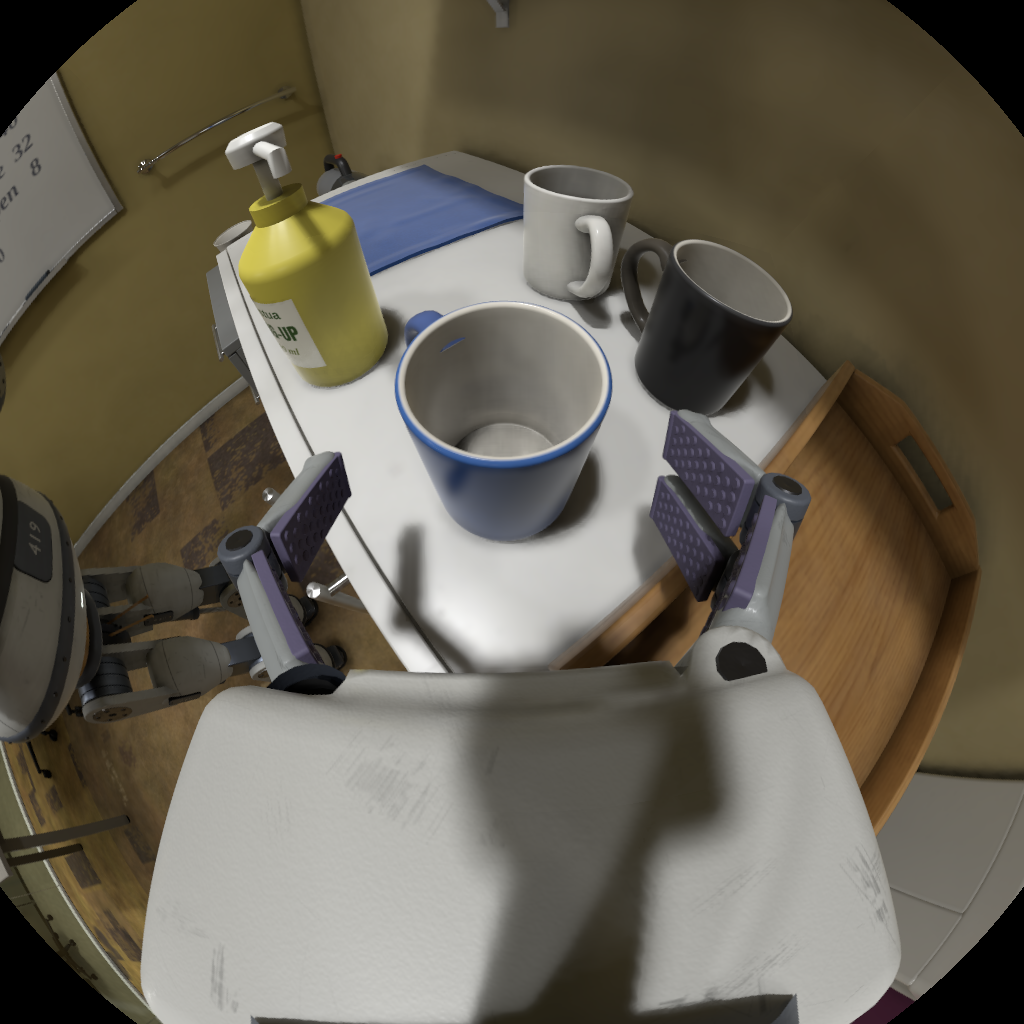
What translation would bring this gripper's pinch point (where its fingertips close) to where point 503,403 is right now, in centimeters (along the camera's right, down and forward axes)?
(-0.2, -4.6, 7.7)

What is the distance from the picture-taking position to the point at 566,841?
2.4cm

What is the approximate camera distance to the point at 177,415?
3.661 feet

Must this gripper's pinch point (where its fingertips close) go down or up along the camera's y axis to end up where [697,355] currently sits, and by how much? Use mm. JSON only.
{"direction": "up", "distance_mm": 74}

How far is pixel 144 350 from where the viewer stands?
815mm

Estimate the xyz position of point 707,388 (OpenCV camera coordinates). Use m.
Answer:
(0.120, -0.076, 0.206)

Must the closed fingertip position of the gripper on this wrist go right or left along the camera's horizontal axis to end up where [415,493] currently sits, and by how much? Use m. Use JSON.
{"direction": "left", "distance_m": 0.053}

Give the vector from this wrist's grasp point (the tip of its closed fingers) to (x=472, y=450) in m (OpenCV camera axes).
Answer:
(-0.020, -0.021, 0.088)

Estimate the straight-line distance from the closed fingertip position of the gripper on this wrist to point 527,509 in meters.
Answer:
0.033

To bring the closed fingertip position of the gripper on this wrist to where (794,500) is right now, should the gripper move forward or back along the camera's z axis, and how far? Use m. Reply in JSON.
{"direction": "back", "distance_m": 0.057}

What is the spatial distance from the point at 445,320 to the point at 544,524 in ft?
0.359

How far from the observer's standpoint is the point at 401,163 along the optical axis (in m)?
0.583

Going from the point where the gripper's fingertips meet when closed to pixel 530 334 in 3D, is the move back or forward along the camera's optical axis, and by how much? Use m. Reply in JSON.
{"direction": "forward", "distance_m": 0.026}

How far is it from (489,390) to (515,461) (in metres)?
0.093

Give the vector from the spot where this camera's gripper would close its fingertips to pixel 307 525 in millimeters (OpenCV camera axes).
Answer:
(-57, 18, -28)

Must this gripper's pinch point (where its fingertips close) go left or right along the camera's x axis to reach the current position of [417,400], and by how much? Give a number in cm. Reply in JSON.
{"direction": "left", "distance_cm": 3.6}

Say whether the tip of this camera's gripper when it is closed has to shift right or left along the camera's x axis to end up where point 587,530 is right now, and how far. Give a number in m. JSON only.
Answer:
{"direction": "right", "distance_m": 0.045}

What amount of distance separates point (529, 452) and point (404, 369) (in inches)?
4.04

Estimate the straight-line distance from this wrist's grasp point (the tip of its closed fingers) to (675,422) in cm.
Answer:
6.1

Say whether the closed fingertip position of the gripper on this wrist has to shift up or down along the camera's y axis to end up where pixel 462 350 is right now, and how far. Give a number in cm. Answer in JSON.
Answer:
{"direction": "up", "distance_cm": 5.8}
